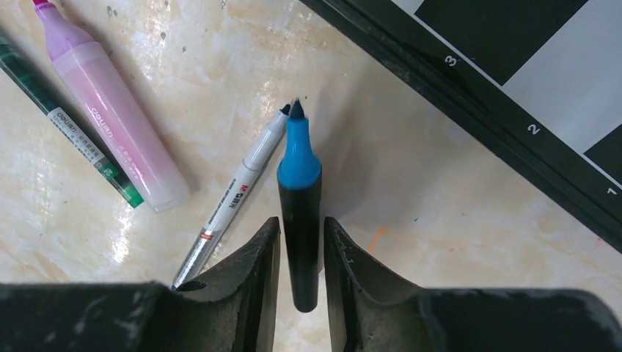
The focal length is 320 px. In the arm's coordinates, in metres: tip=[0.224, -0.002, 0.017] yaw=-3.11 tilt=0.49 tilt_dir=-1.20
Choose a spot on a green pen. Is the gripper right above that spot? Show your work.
Green pen: at (16, 65)
Spot straight below the gripper: (302, 221)
Error right in the picture ≈ -0.134 m
Error up in the picture ≈ 0.067 m
Picture right, in the arm's axes = (cos(yaw), sin(yaw)) = (cos(-3.11), sin(-3.11)) = (-1.000, -0.032)
Picture up, in the arm's axes = (-sin(yaw), cos(yaw)) = (0.032, -1.000)
Move = error right * picture right + error up * picture up = -0.134 * (-1.000, -0.032) + 0.067 * (0.032, -1.000) = (0.136, -0.063) m
Goal = tip + move = (0.224, -0.002) + (0.136, -0.063) = (0.360, -0.065) m
Length of the move = sqrt(0.136^2 + (-0.063)^2) = 0.150 m
Lined up (within 0.02 m)? 0.150 >= 0.02, so no
